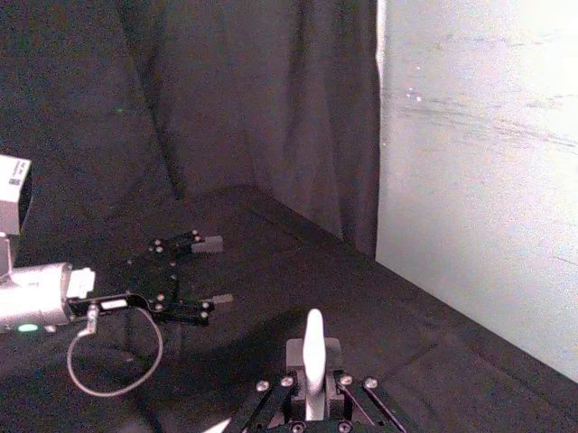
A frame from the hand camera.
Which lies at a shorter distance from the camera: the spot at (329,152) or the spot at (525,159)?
the spot at (525,159)

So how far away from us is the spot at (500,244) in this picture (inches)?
27.2 inches

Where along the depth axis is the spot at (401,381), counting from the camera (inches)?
14.4 inches

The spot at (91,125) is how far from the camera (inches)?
26.7 inches

